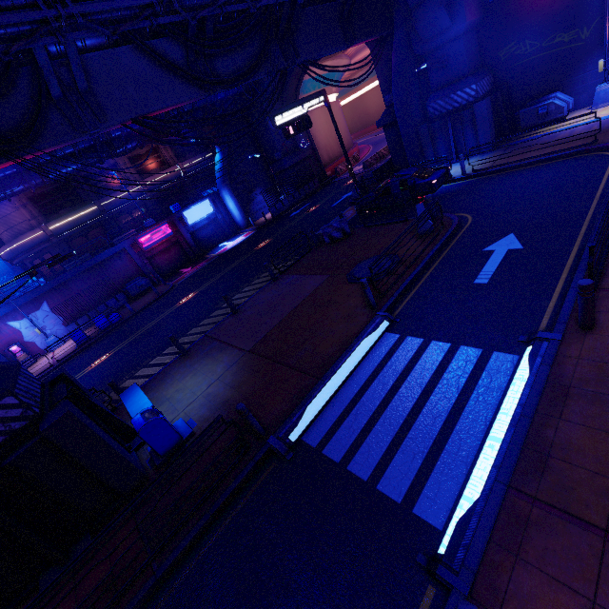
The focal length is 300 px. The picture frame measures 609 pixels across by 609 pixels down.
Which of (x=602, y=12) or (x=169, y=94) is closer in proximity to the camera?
(x=169, y=94)

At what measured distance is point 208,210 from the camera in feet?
108

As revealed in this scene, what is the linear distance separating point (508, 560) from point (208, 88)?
50.5 ft

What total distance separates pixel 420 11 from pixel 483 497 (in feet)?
72.2

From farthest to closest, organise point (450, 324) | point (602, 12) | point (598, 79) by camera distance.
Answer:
point (598, 79) > point (602, 12) > point (450, 324)

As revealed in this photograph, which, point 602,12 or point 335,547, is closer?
point 335,547

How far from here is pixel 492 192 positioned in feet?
44.4

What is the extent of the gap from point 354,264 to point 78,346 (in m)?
21.1

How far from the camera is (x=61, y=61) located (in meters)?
9.41

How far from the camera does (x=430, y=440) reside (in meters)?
5.65

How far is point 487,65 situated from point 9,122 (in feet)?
78.4

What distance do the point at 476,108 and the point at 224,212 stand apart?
2516 centimetres

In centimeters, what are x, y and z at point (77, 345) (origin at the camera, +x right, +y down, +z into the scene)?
(-1651, 301, 2216)

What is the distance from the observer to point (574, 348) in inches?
224

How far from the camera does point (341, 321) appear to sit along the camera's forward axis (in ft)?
32.6

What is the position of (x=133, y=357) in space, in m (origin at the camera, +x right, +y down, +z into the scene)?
(-9.03, 2.79, 16.09)

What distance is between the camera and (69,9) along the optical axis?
6.55 meters

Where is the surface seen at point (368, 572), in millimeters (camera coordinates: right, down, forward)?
(939, 3914, 4449)

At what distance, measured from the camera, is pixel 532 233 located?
9.66 m

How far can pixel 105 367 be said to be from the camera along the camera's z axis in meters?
16.7

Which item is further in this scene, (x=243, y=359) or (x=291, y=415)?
(x=243, y=359)

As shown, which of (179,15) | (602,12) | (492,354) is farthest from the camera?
(602,12)

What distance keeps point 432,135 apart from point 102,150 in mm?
23589
